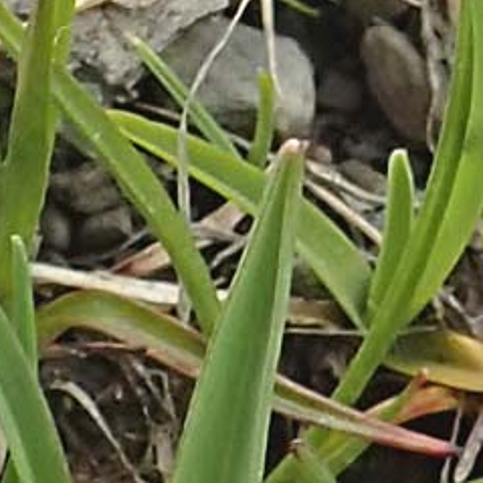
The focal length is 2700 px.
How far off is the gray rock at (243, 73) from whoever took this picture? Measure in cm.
about 26.5cm
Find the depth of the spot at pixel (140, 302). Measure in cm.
about 24.4cm
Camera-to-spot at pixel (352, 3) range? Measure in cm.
about 27.7cm
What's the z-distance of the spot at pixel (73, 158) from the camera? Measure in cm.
about 25.9cm
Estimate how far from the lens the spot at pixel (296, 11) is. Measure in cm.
about 27.7cm
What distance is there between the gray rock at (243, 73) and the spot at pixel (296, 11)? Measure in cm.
about 1.5cm
